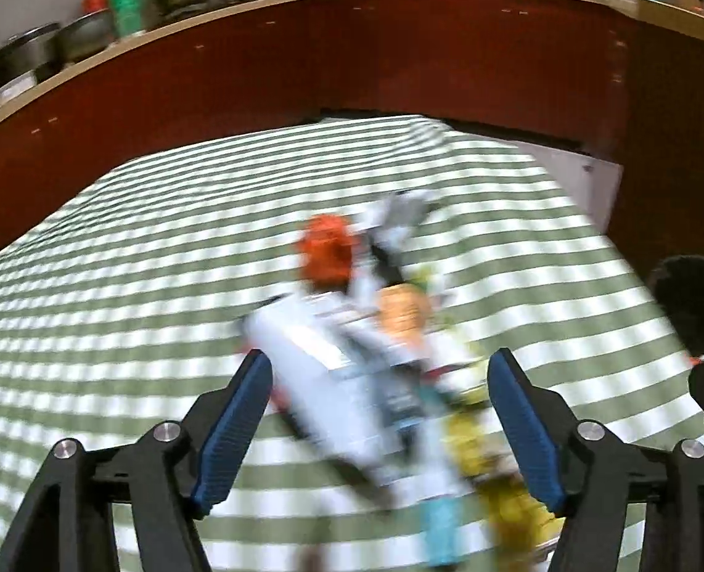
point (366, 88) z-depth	180.0 cm
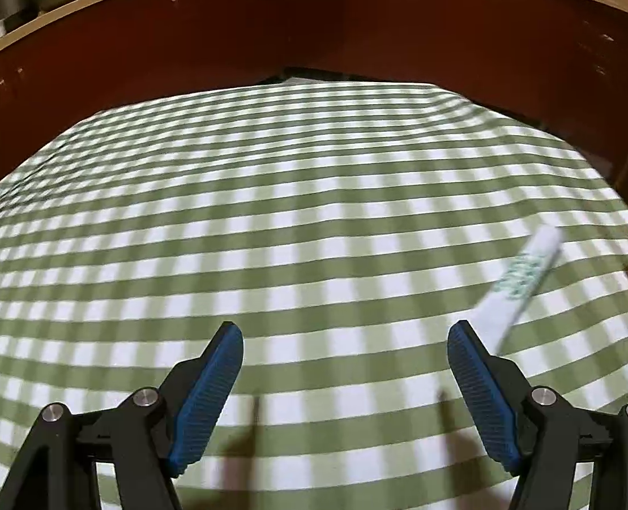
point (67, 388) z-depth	14.4 cm
